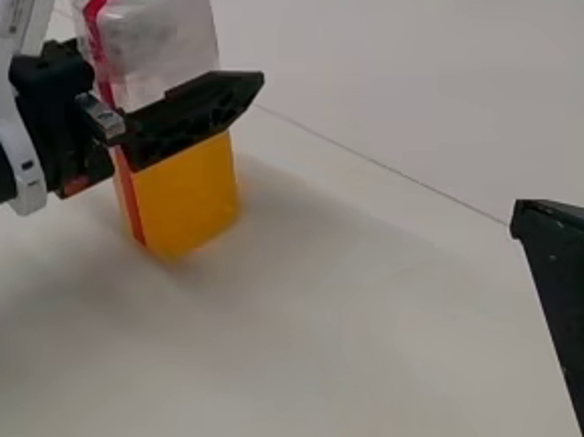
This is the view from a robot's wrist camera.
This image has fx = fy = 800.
Work out whether the point at (246, 236) or the point at (305, 359) is the more distant one. Tell me briefly.
The point at (246, 236) is further away.
Work out whether the point at (29, 256) or the point at (365, 395) is the more distant one. Tell me briefly.
The point at (29, 256) is further away.
Work out whether the point at (357, 371) or the point at (367, 121) is the more distant one. Tell me briefly.
The point at (367, 121) is further away.
